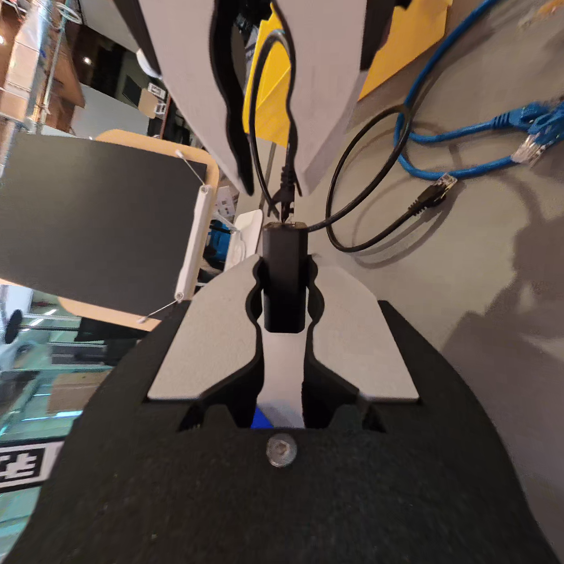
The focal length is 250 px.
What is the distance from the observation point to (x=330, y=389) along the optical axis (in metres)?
0.068

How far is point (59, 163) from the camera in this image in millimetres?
467

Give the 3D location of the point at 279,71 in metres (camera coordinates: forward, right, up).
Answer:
(0.439, -0.003, 0.379)

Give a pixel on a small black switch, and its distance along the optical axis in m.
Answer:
[285, 278], 0.116 m

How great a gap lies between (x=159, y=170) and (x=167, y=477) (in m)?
0.498

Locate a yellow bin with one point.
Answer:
(272, 75)

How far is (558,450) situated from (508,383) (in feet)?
0.118

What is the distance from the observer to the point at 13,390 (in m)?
4.979

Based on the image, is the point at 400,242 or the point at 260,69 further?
the point at 400,242

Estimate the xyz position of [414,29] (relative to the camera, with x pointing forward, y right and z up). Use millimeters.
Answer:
(221, 123, 233)

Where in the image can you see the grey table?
[471, 268]

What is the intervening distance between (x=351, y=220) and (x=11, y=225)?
0.631m

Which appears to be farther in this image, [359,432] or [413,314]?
[413,314]

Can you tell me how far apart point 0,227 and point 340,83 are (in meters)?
0.701

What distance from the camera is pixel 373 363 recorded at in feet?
0.232

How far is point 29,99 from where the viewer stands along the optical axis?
3.846 meters

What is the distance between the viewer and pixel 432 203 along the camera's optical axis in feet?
0.686

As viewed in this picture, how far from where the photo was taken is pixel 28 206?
1.576ft

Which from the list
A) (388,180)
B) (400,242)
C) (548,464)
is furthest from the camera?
(388,180)

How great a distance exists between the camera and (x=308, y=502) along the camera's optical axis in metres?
0.043

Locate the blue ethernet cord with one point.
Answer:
(440,137)
